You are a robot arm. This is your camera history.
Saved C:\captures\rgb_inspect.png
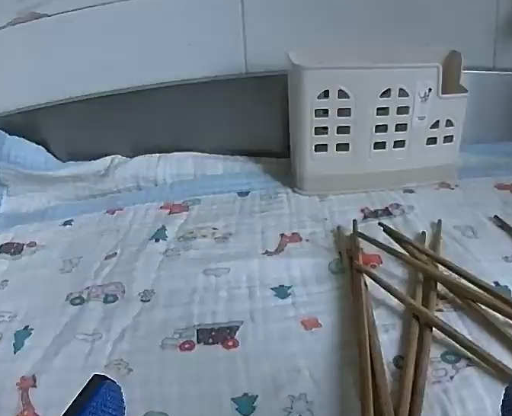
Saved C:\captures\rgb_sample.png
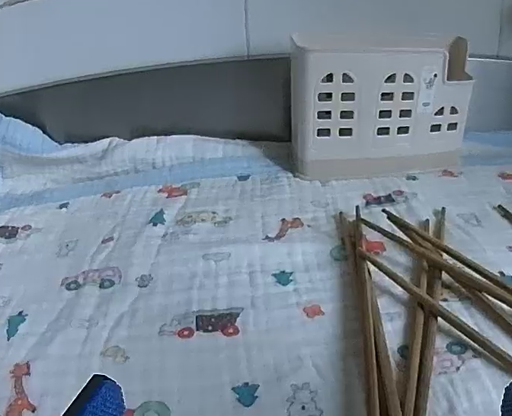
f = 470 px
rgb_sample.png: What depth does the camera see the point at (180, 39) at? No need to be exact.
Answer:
0.52 m
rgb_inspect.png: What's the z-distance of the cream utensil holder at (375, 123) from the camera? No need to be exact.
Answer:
0.46 m
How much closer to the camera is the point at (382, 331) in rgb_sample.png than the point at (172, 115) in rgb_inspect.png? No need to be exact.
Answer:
0.26 m
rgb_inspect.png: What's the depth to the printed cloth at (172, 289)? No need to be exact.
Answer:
0.37 m
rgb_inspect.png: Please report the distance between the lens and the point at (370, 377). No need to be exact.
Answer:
0.26 m
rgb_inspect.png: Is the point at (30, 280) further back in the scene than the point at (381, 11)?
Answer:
no
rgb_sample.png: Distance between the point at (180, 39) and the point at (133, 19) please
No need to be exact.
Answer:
0.06 m
